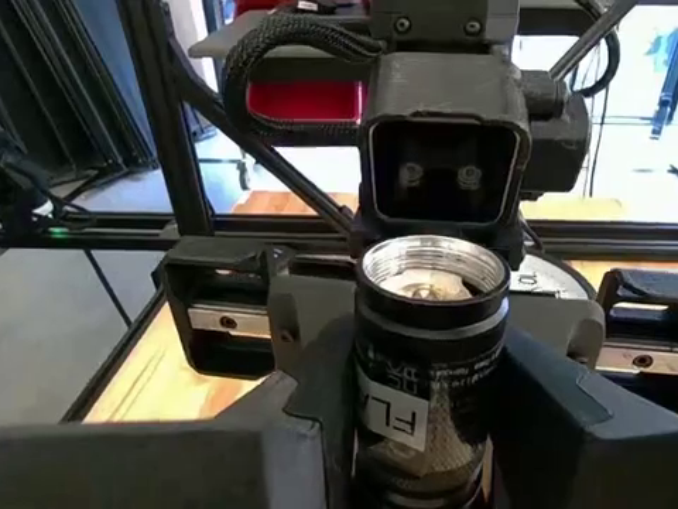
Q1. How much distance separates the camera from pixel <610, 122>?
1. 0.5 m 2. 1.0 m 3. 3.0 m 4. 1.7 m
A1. 3

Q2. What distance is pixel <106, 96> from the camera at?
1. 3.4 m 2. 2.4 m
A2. 2

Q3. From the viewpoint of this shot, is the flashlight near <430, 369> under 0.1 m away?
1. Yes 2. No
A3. 1

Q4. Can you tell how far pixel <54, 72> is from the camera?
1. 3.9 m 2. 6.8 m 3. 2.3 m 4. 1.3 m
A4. 3

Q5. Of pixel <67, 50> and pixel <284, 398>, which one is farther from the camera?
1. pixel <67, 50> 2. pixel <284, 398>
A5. 1

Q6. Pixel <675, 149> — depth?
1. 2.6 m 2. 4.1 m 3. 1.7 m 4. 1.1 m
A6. 1

